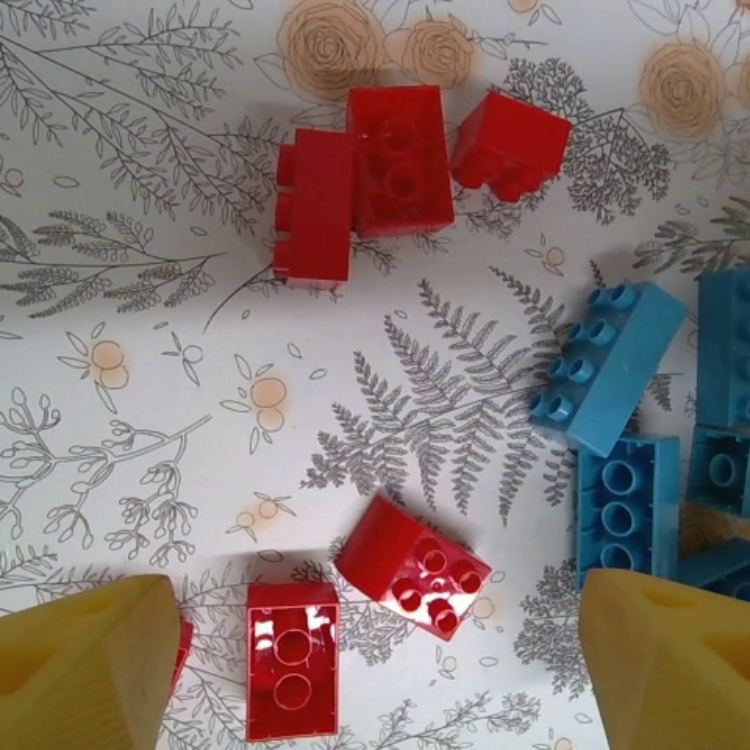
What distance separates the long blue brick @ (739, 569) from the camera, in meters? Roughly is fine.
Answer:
0.24 m.
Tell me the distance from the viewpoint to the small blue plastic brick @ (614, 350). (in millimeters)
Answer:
216 mm.
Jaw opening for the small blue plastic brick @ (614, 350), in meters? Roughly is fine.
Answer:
0.03 m.
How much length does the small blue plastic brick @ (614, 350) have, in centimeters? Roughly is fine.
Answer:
6 cm.
